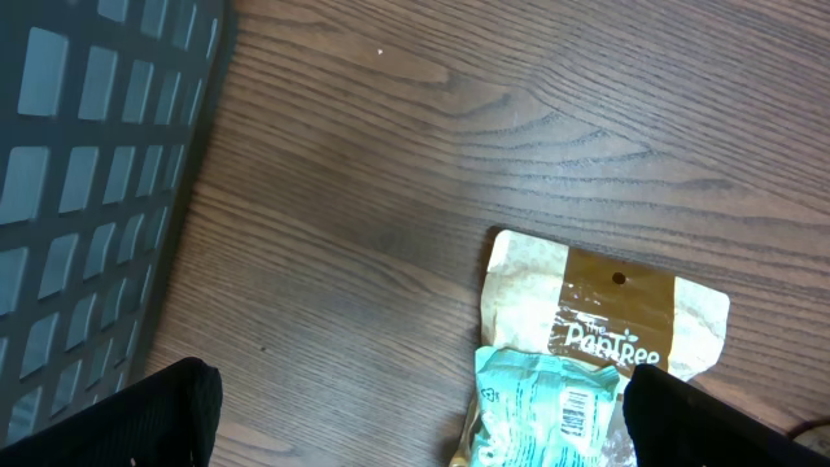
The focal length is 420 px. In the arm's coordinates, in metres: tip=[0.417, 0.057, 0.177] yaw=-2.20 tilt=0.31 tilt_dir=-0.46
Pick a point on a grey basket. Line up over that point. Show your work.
Grey basket: pixel (113, 66)
Spot straight below the gripper: (430, 244)
Offset right in the image: about -0.114 m
Offset up in the image: about 0.083 m
Image right, in the arm's axes = (cos(yaw), sin(yaw)) = (cos(-2.20), sin(-2.20)) = (-0.589, -0.808)
Image up, in the arm's axes = (-sin(yaw), cos(yaw)) = (0.808, -0.589)
Move = offset right * image right + offset up * image up = -0.114 * (-0.589, -0.808) + 0.083 * (0.808, -0.589) = (0.134, 0.043) m
Goal = tip + move = (0.417, 0.057) + (0.134, 0.043) = (0.551, 0.100) m
Distance to move = sqrt(0.134^2 + 0.043^2) = 0.141 m
Lined up before moving (within 0.02 m)? 0.141 >= 0.02, so no
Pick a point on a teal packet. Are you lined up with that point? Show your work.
Teal packet: pixel (546, 397)
Spot straight below the gripper: (430, 244)
Offset right in the image: about 0.068 m
Offset up in the image: about -0.078 m
Image right, in the arm's axes = (cos(yaw), sin(yaw)) = (cos(-2.20), sin(-2.20)) = (-0.589, -0.808)
Image up, in the arm's axes = (-sin(yaw), cos(yaw)) = (0.808, -0.589)
Move = offset right * image right + offset up * image up = 0.068 * (-0.589, -0.808) + (-0.078) * (0.808, -0.589) = (-0.103, -0.009) m
Goal = tip + move = (0.417, 0.057) + (-0.103, -0.009) = (0.314, 0.048) m
Distance to move = sqrt((-0.103)^2 + (-0.009)^2) = 0.103 m
Lined up (within 0.02 m)? 0.103 >= 0.02, so no
